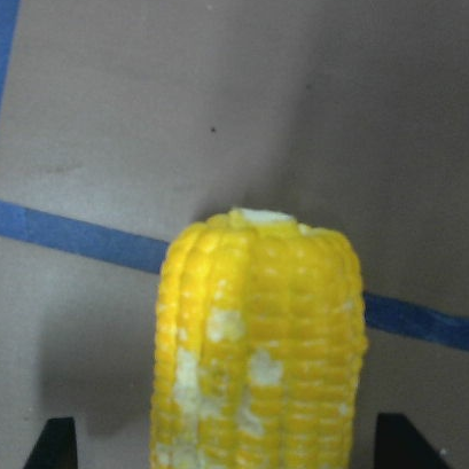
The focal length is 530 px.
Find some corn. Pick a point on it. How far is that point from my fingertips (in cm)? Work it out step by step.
Where the fingertips would meet: at (221, 431), depth: about 16.0 cm
Corn: at (260, 339), depth: about 11.6 cm
Forward = object depth - fingertip depth = 11.6 - 16.0 = -4.4 cm
Right of the fingertips: about 0.5 cm
Down from the fingertips: about -3.6 cm
Distance = sqrt(forward^2 + right^2 + down^2) = sqrt((-4.4)^2 + 0.5^2 + (-3.6)^2) = 5.7 cm
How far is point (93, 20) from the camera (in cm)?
15.0
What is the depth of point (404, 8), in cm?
14.8
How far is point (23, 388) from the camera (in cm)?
16.2
